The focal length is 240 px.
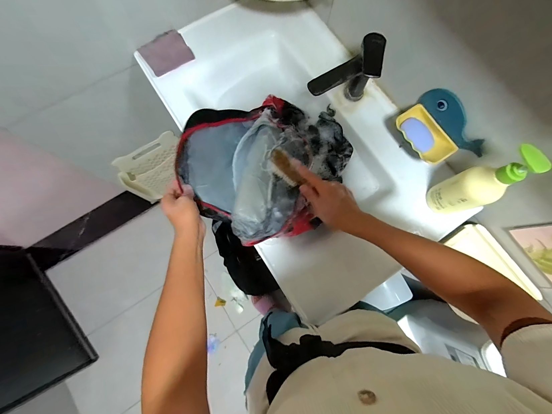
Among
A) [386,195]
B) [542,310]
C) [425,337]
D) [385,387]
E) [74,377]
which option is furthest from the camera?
[74,377]

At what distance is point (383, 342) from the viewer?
0.377 metres

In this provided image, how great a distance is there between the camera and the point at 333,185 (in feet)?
1.387

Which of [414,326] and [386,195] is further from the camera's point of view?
[414,326]

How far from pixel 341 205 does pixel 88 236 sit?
4.949 feet

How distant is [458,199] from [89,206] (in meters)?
1.632

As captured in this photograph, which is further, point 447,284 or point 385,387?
point 447,284

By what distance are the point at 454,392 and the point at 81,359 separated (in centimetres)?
155.5

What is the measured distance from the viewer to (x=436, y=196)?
0.506 meters

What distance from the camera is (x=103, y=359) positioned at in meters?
1.184

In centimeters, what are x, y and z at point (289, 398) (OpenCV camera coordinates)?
(1.4, 20.0, 24.9)

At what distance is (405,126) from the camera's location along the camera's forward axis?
0.513 m

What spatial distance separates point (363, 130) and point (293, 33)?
1.076 ft

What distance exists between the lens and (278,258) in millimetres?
509

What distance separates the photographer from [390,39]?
1.648 ft

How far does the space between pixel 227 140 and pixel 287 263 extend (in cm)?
31.6

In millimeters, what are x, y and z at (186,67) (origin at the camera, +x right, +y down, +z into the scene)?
(-233, -362, 618)

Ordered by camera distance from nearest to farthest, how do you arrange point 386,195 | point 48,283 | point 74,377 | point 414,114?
point 414,114 < point 386,195 < point 74,377 < point 48,283

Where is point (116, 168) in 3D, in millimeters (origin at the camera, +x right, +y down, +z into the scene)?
(-645, -157, 962)

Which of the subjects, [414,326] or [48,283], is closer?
[414,326]

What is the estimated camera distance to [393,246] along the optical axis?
37.9 cm

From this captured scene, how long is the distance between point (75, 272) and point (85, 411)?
64.3 centimetres

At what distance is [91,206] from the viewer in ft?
4.348
